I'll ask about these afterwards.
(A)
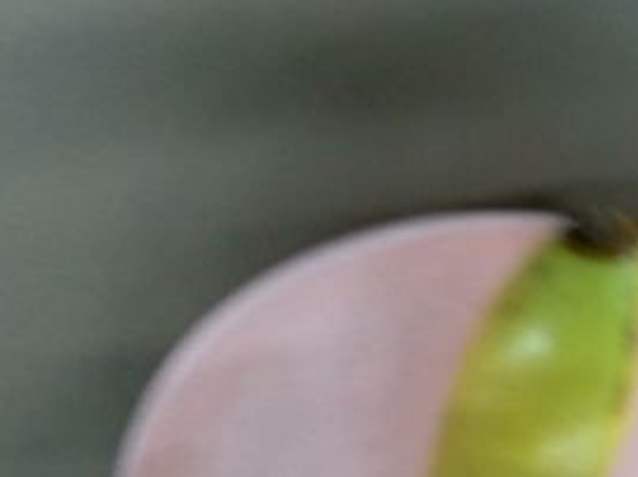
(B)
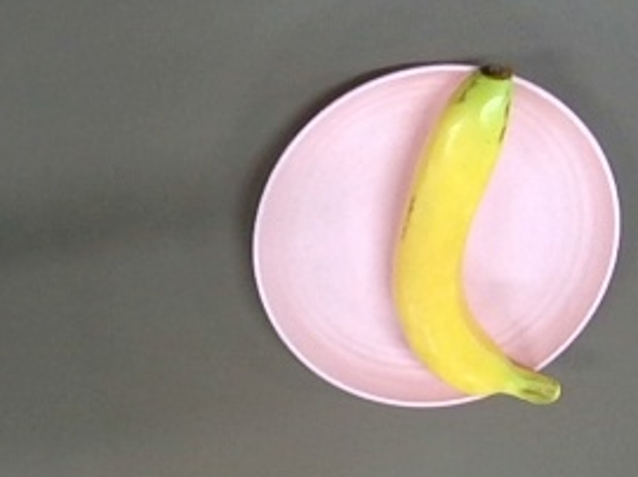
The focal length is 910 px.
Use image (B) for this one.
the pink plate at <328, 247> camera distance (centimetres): 50.2
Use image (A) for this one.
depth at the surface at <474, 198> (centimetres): 21.6
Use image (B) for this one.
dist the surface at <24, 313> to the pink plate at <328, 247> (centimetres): 17.6
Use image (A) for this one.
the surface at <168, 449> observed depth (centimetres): 22.9
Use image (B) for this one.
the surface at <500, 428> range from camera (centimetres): 56.5
